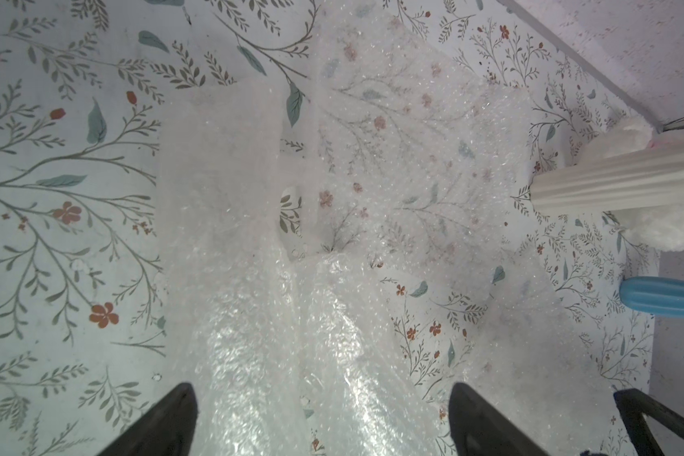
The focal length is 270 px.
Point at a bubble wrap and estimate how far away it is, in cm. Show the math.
Location: (422, 148)
Edges: (374, 262), (437, 51)
Apparent size = sqrt((437 - 374)**2 + (262 - 51)**2) = 220 px
True size ~ 24.8 cm
Depth = focal length * true size / apparent size = 270 * 24.8 / 220 = 30.4 cm
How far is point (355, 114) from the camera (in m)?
0.28
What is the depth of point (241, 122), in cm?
18.1
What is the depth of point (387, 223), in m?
0.30
